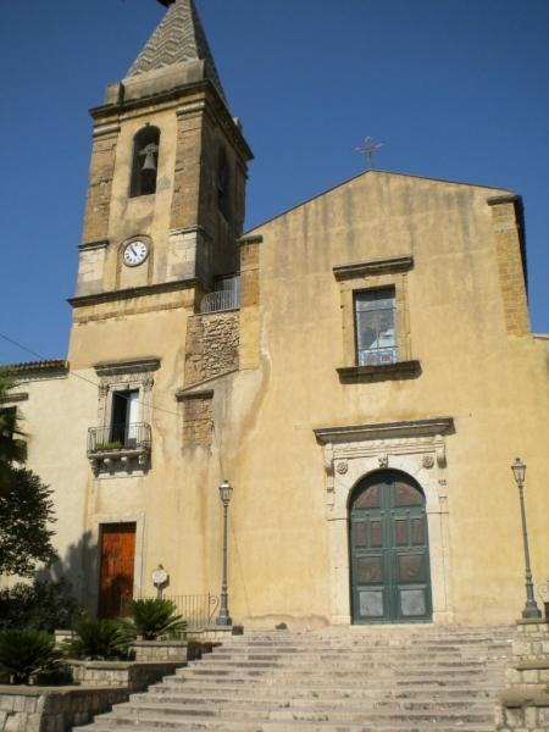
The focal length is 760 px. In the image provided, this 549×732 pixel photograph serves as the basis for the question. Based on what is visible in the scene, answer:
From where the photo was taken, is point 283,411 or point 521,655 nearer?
point 521,655

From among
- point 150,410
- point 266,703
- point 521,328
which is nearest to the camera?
point 266,703

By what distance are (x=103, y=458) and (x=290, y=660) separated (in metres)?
8.07

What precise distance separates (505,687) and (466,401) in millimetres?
6589

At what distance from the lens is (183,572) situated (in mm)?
17062

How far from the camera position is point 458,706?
10102mm

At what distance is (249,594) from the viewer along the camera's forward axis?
52.9 feet

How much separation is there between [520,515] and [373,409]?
3701 millimetres

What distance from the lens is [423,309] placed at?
664 inches

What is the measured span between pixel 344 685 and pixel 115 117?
1842 centimetres

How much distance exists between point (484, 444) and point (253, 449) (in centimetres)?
506

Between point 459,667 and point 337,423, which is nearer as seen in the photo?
point 459,667

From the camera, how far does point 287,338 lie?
17.8m

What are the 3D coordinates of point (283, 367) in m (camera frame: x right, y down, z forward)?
(0.21, 0.04, 17.55)

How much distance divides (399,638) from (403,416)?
15.8ft

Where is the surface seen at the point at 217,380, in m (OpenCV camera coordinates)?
(-1.35, 0.33, 18.12)

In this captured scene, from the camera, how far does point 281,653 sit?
13.0 meters

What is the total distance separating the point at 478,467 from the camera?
15.4m

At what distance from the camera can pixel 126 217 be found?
21.9 meters

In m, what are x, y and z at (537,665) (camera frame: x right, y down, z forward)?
(3.61, 4.11, 10.41)

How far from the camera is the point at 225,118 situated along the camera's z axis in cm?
2406

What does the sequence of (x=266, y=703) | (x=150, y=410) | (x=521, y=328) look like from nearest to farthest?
(x=266, y=703), (x=521, y=328), (x=150, y=410)

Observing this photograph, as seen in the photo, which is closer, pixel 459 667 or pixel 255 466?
pixel 459 667
